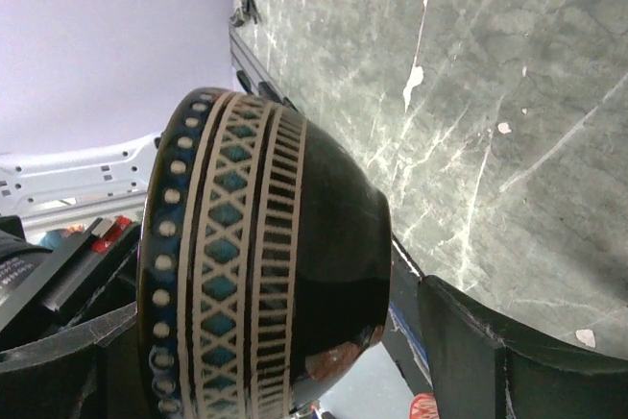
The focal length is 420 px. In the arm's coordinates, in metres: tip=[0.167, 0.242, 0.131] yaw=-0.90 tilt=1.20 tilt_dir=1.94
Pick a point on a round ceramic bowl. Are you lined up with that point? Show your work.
Round ceramic bowl: at (265, 269)
Going straight down, the gripper lands at: (566, 214)
Gap right in the picture ≈ 0.031 m, after correcting for the viewing angle (in raw pixels, the point is left of the landing spot)
Gap up in the picture ≈ 0.036 m, after correcting for the viewing angle (in raw pixels, the point is below the landing spot)
Picture right, in the arm's axes = (cos(yaw), sin(yaw)) = (cos(-0.90), sin(-0.90)) = (0.622, -0.783)
Picture up, in the arm's axes = (-sin(yaw), cos(yaw)) = (0.783, 0.622)
Move = gap right × picture right + gap up × picture up = 0.031 × (0.622, -0.783) + 0.036 × (0.783, 0.622) = (0.047, -0.002) m
Target = tip + move = (0.167, 0.242) + (0.047, -0.002) = (0.214, 0.240) m
Distance to move = √(0.047² + (-0.002)²) = 0.047 m
Lined up (within 0.02 m)? 0.047 ≥ 0.02, so no
